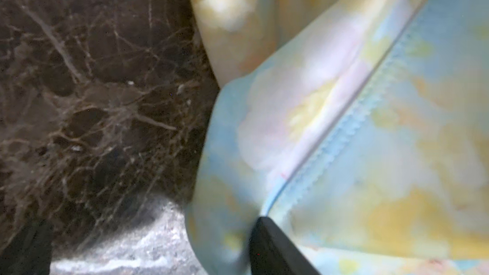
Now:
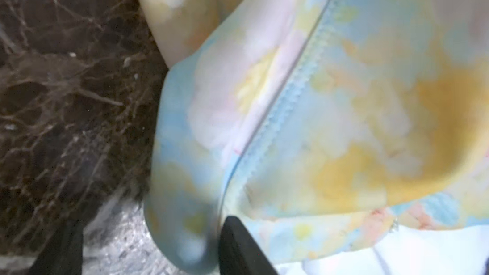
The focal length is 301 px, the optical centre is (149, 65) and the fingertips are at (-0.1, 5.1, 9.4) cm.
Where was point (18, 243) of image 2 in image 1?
[81, 250]
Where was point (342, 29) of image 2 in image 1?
[414, 65]
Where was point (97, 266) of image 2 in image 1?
out of view
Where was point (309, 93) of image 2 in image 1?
[369, 128]
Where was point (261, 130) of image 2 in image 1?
[312, 158]
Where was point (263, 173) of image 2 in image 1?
[310, 202]
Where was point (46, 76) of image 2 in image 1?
[107, 103]
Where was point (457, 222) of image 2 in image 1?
out of view
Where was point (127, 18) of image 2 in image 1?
[182, 46]
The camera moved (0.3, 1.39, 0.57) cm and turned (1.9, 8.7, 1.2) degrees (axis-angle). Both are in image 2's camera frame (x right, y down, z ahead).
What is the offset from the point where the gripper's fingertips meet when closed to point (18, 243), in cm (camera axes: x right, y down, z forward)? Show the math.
In image 1: (81, 250)
Lens distortion: small
Corrected for the turn = (81, 250) rotated by (-1.9, -8.7, -1.2) degrees = (33, 275)
Parallax in y = 275 - 243 = 32 px
Pixels from centre = 275 - 65 = 210 px
Depth = (focal length · move down - pixels from centre · move ahead) / parallax = (301 · 1.39 - 210 · 0.57) / 32 = (418.39 - 119.7) / 32 = 298.69 / 32 = 9.3 cm
Right of the camera ≈ -4.1 cm
Down from the camera ≈ 5.2 cm
From the fingertips = (right, down, depth) - fingertips = (-4.1, 5.2, 9.3) - (-0.1, 5.1, 9.4) = (-4.0, 0.1, -0.1) cm
If I closed now, would that point be between the fingertips? maybe
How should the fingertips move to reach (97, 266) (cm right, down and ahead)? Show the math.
In image 1: out of view, so can't triangulate
Depth by eye ≈ 11.0 cm
Right of the camera ≈ -1.9 cm
Down from the camera ≈ 6.9 cm
From the fingertips = (right, down, depth) - fingertips = (-1.9, 6.9, 11.0) - (-0.1, 5.1, 9.4) = (-1.8, 1.8, 1.6) cm
If I closed now, would that point be between the fingertips? no
